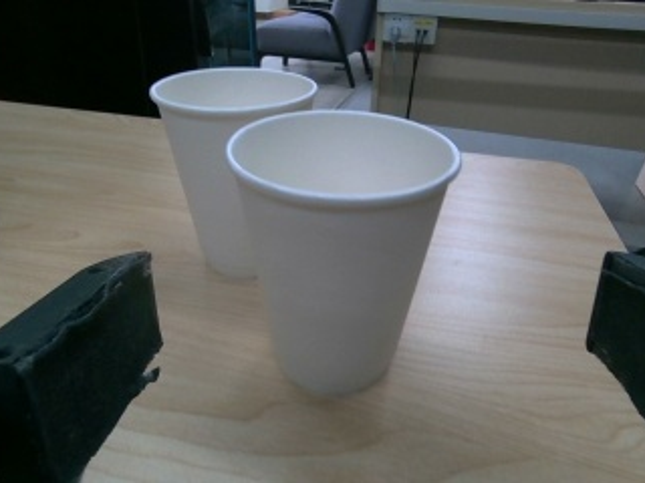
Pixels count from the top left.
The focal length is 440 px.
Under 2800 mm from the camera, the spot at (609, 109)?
Yes
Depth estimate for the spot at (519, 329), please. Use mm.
240 mm
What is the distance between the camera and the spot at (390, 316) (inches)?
7.0 in
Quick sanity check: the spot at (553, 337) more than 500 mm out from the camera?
No
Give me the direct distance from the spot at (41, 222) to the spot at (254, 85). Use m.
0.193 m
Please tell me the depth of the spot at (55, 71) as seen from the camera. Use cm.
140.7 cm
